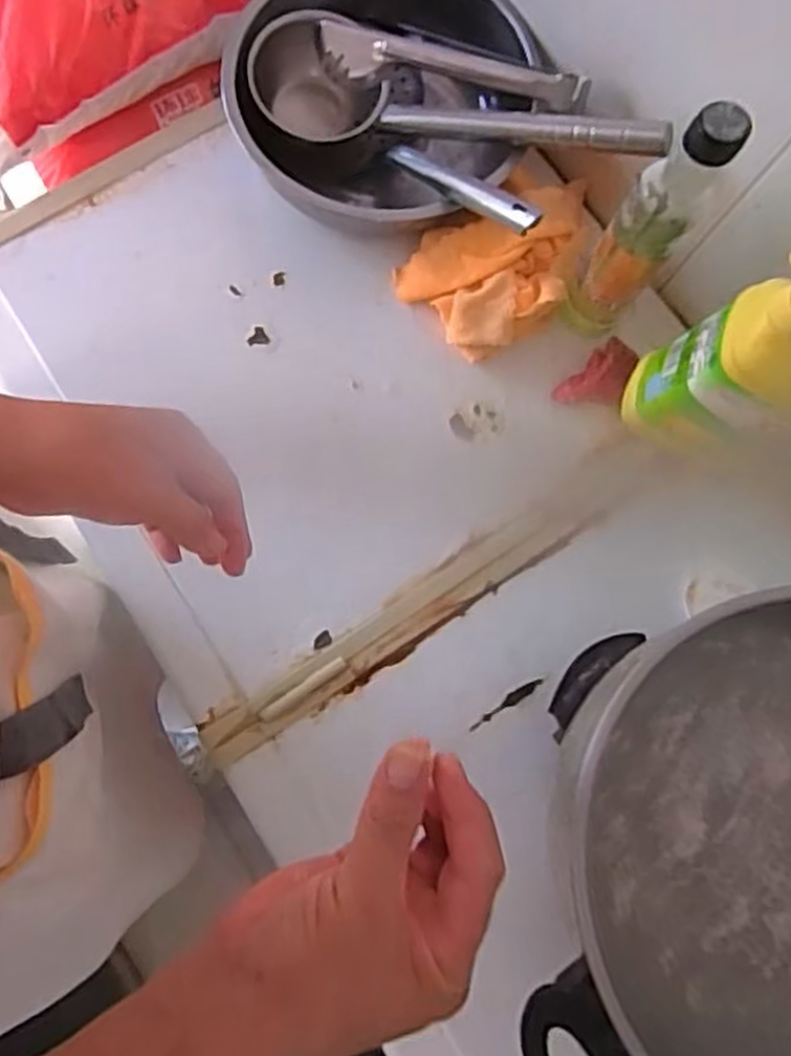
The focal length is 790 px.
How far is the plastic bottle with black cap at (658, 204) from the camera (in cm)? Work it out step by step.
Edges: (732, 102), (576, 329)
Real span ~ 19.9 cm
Span in the image = sqrt((732 - 576)**2 + (329 - 102)**2) = 275 px
Depth = focal length * real span / span in the image = 790 * 19.9 / 275 = 57.2 cm
